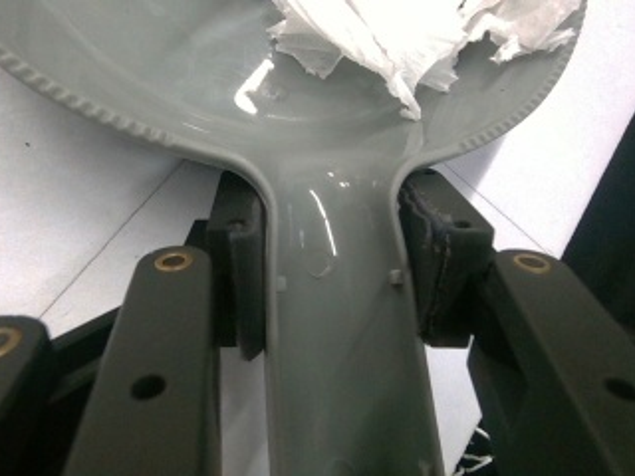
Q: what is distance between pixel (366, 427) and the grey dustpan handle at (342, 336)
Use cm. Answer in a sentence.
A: My estimate is 1.6 centimeters.
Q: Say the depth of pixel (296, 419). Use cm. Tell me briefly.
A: Close to 7.5 centimeters.
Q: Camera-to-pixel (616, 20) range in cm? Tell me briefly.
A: Depth: 16.4 centimeters.
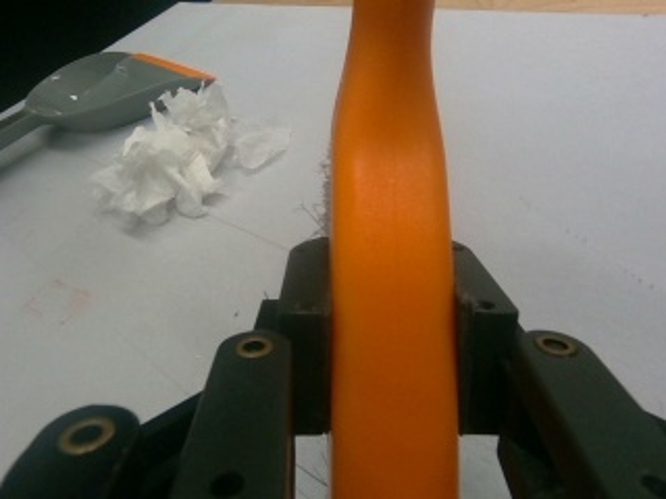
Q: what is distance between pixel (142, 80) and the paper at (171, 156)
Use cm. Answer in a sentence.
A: My estimate is 21.6 centimeters.
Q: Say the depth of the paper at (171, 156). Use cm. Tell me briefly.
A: Close to 30.0 centimeters.
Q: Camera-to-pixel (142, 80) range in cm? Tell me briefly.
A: Depth: 46.3 centimeters.
